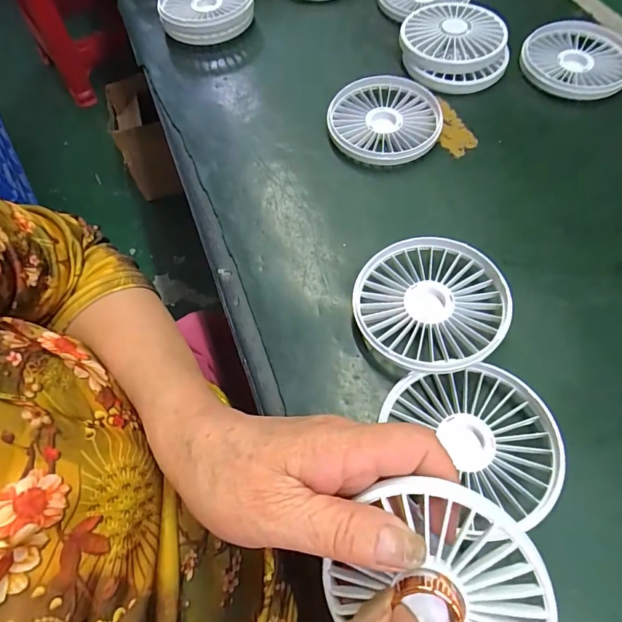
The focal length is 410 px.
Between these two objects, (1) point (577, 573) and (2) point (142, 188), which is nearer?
(1) point (577, 573)

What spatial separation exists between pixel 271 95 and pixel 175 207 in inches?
38.00

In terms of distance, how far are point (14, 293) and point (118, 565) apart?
15.1 centimetres

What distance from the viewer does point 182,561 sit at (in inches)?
9.29

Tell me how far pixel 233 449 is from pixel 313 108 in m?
0.29

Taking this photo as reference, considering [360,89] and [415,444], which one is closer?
[415,444]

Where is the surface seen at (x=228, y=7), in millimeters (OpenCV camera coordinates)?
(-78, -285, 381)

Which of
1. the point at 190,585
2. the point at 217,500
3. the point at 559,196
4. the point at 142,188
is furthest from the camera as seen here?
the point at 142,188

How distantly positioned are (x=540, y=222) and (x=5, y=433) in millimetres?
329

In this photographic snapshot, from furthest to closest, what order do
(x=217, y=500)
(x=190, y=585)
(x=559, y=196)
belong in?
(x=559, y=196) > (x=190, y=585) > (x=217, y=500)

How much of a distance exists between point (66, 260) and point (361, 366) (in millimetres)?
198

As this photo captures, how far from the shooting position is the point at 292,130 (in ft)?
1.13

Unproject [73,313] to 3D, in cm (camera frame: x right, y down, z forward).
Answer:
(-14.9, 0.2, 25.8)

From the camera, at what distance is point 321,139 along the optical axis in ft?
1.09

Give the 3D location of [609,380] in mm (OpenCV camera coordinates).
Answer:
(176, 41, 242)

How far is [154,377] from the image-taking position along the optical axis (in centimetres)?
21.5

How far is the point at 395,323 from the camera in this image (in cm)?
24.5

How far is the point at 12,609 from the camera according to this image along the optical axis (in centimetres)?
14.9

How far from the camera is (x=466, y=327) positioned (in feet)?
0.79

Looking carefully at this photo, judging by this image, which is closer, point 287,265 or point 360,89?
point 287,265

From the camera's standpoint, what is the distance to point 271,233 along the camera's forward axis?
0.30m

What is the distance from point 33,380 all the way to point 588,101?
1.443 ft

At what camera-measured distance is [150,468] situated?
0.696 feet
